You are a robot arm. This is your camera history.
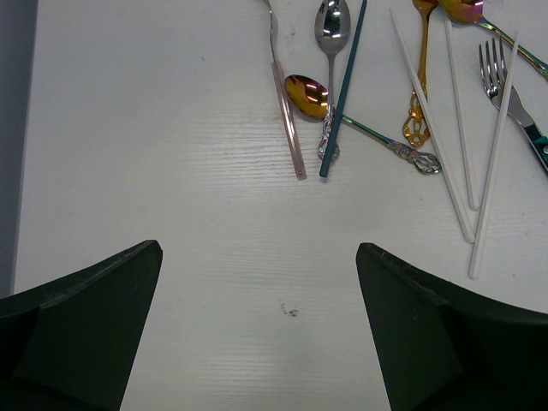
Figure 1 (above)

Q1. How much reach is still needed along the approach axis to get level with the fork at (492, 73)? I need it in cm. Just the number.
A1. 21.4

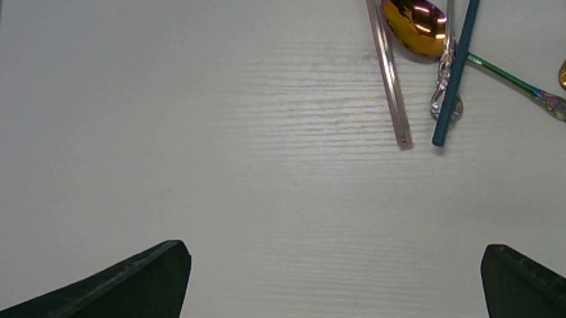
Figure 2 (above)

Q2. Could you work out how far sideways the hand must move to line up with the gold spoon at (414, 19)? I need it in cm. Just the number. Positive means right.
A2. 4.2

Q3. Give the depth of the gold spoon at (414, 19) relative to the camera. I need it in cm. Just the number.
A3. 30.6

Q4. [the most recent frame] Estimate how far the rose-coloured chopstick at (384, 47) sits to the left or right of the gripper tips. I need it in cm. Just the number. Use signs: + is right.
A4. 2.5

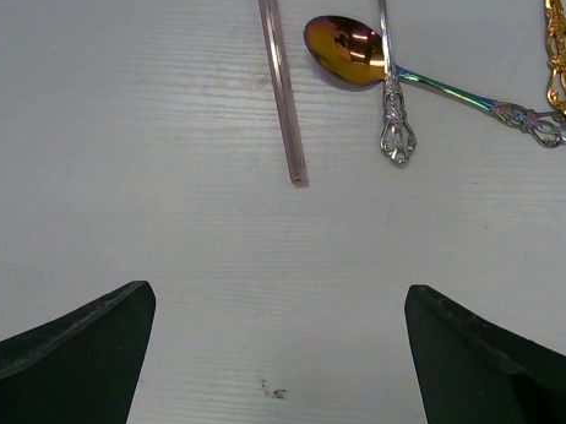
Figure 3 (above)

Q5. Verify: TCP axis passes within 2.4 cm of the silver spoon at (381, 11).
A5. No.

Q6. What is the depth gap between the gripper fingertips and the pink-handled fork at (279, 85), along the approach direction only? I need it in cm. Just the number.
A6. 16.2

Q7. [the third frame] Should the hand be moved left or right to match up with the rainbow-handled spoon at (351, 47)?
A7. right

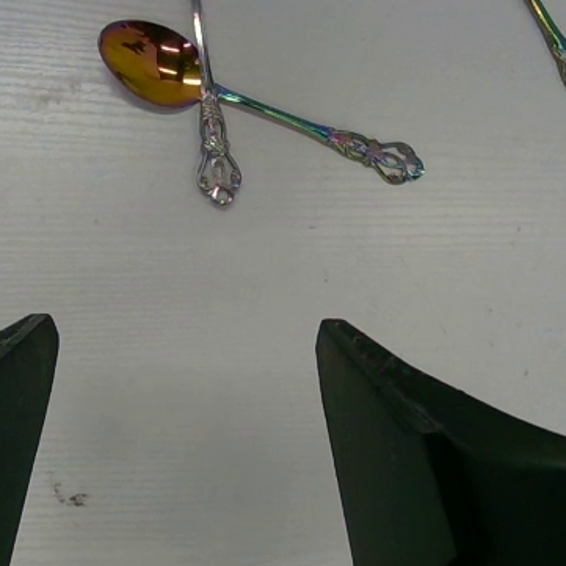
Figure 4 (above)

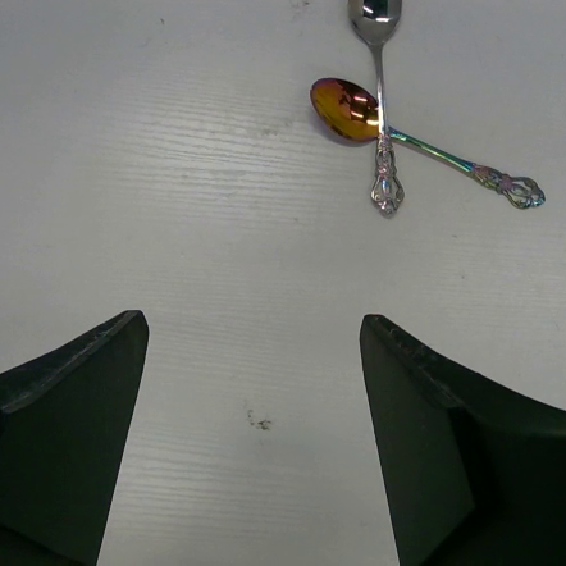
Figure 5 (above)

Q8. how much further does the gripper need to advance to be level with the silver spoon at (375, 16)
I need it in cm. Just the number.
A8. 23.7

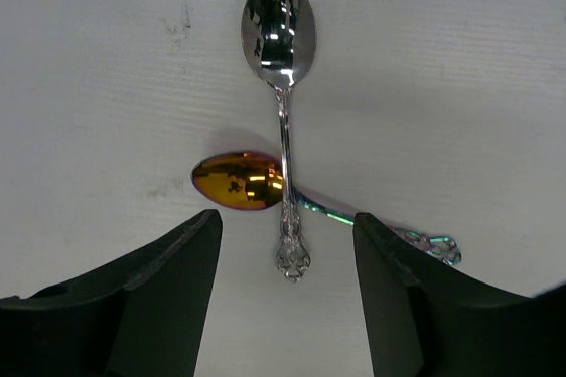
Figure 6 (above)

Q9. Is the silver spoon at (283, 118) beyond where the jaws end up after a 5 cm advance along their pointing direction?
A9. Yes.

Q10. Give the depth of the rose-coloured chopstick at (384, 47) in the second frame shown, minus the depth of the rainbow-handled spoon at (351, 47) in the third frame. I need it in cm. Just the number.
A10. 5.9

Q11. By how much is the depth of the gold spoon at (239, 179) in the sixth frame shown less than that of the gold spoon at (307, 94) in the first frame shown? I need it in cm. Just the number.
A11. 11.3

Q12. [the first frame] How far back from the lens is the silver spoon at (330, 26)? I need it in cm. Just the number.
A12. 31.4

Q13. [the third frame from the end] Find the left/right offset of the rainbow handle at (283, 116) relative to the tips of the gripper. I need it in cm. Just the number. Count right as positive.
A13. 3.9

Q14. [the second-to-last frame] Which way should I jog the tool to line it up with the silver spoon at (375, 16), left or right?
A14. right

